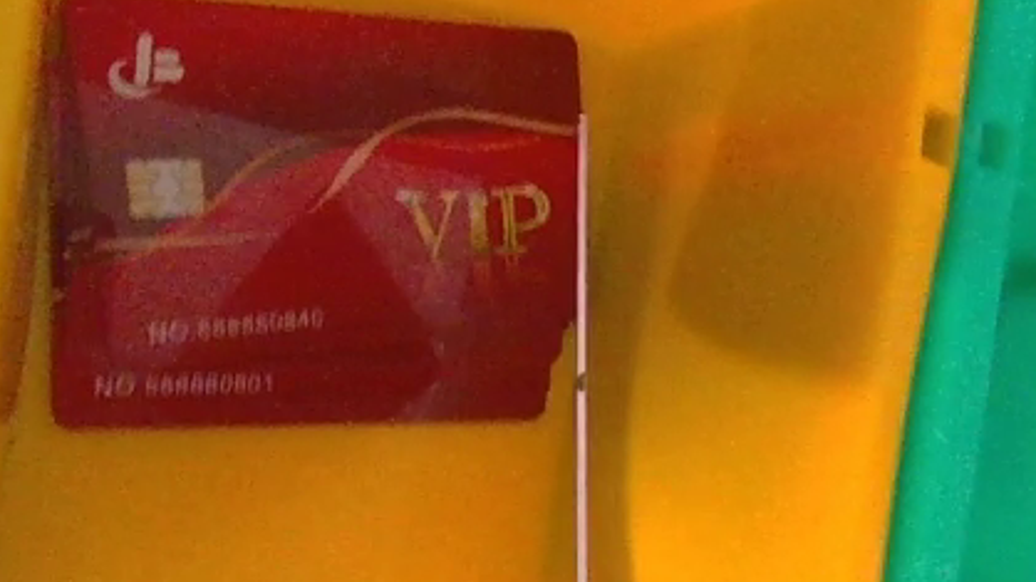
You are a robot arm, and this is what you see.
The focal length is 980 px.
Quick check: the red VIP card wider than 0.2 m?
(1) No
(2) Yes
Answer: 1
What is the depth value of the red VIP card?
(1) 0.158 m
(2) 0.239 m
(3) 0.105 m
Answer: 1
